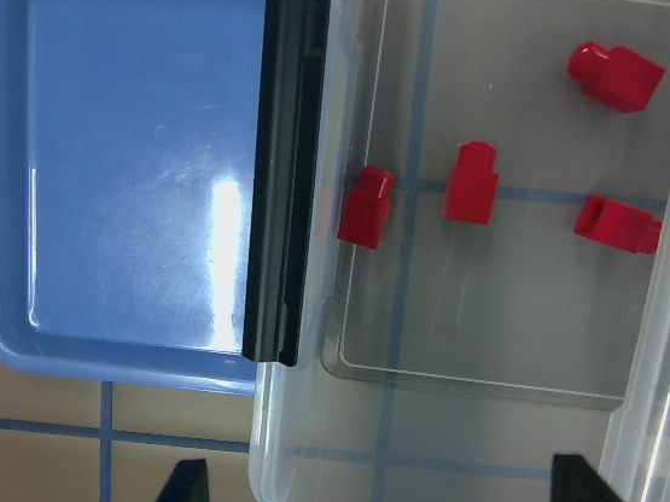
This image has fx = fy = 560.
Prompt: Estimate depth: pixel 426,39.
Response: 0.420 m.

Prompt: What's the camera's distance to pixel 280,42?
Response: 0.251 m.

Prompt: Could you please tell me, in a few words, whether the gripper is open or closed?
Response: The gripper is open.

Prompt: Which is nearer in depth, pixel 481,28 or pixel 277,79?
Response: Pixel 277,79.

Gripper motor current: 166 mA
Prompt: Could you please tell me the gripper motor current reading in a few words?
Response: It is 166 mA.

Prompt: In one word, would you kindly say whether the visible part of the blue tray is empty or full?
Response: Empty

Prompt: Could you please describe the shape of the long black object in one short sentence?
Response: It is a long, narrow, straight bar.

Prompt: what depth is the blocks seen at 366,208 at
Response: 0.406 m.

